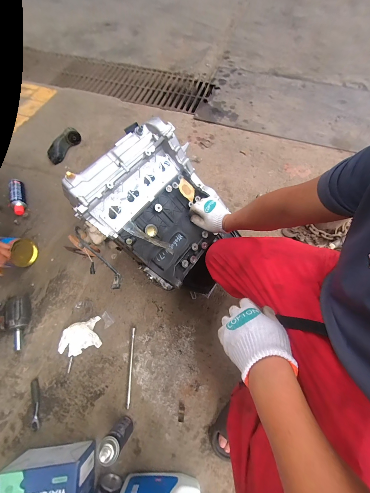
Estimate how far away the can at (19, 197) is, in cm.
92.3
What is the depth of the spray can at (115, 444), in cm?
55.4
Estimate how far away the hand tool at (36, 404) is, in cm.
65.5
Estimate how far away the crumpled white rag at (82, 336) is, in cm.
71.7
